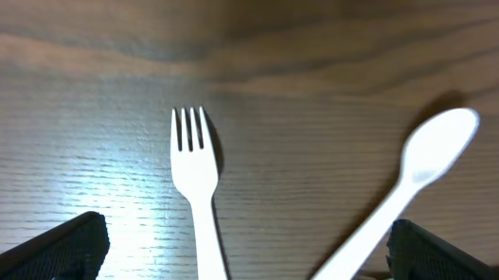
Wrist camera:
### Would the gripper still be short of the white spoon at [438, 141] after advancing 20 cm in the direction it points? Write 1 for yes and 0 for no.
0

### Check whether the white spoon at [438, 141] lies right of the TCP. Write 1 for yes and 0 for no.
1

